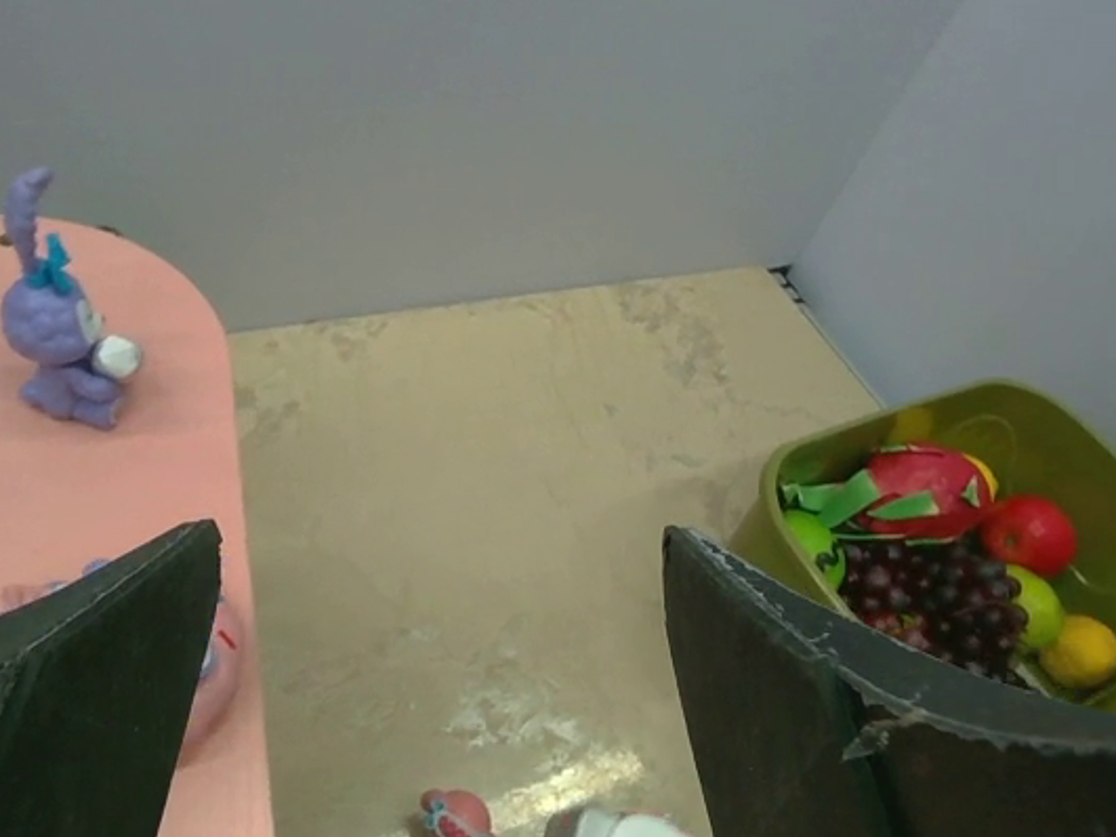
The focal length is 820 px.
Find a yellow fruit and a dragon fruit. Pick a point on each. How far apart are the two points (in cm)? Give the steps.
Yellow fruit: at (1083, 657), depth ~ 69.8 cm
Dragon fruit: at (919, 488), depth ~ 68.2 cm
Gap across the image ~ 21.2 cm
Depth gap = 69.8 - 68.2 = 1.6 cm
Total distance = sqrt(gap across the image**2 + depth gap**2) = sqrt(21.2**2 + 1.6**2) = 21.3 cm
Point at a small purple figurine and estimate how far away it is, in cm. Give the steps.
Position in the image: (51, 324)
Opposite edges: (4, 218), (108, 427)
Apparent size = sqrt((108 - 4)**2 + (427 - 218)**2) = 233 px
Actual size ~ 8.1 cm
Depth = focal length * actual size / apparent size = 820 * 8.1 / 233 = 28.5 cm
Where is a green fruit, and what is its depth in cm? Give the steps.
Position in the image: (812, 535)
Opposite edges: (795, 512), (844, 578)
Apparent size = sqrt((844 - 795)**2 + (578 - 512)**2) = 82 px
Actual size ~ 6.1 cm
Depth = focal length * actual size / apparent size = 820 * 6.1 / 82 = 61.0 cm
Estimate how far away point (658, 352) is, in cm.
93.8
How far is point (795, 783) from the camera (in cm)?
8.6
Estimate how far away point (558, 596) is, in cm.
70.9
